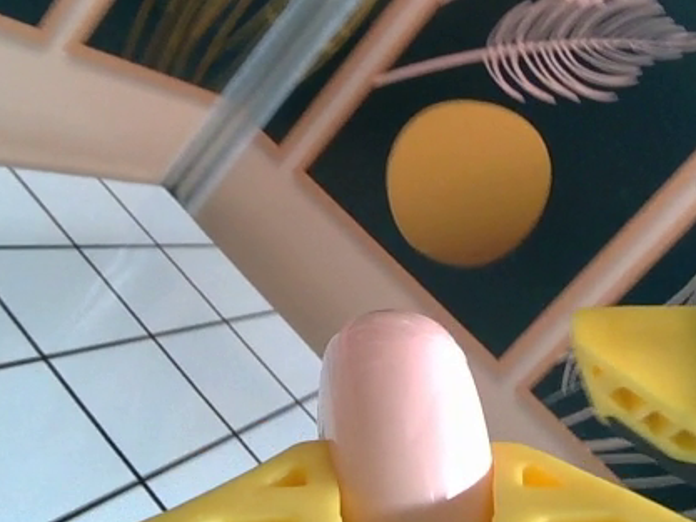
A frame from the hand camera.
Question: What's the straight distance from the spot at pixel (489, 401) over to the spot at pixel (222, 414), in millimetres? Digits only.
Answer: 308

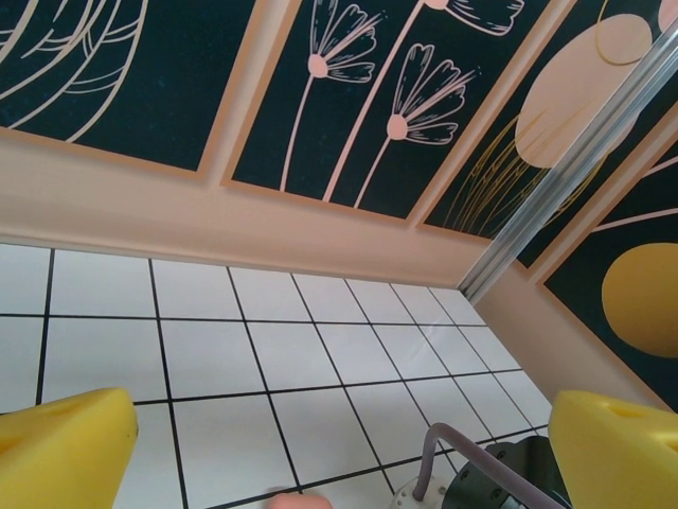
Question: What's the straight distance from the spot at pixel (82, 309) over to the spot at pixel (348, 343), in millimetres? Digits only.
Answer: 315

